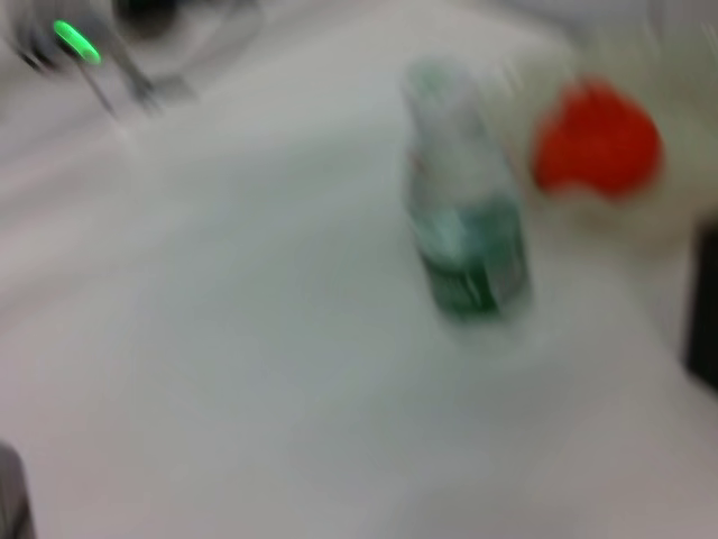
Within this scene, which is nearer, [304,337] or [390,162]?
[304,337]

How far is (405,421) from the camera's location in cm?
38.9

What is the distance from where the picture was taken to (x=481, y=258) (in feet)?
1.210

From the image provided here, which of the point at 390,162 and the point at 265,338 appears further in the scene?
the point at 390,162

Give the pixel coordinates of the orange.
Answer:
(596, 139)

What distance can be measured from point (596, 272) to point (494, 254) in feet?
0.341

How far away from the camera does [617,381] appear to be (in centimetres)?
37.3

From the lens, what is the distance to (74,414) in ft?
1.538

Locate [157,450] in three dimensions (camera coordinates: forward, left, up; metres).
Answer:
(0.425, 0.130, -0.112)

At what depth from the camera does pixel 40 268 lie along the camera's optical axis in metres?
0.620

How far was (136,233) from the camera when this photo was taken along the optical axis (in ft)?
2.044

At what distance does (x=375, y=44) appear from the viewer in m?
0.777

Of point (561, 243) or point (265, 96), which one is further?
point (265, 96)

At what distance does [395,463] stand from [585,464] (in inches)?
3.86

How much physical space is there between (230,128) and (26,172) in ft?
0.838

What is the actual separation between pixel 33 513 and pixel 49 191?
41.5 cm

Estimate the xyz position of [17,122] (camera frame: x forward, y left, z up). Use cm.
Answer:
(82.1, 41.8, 17.7)

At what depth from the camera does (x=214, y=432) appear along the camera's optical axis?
422mm
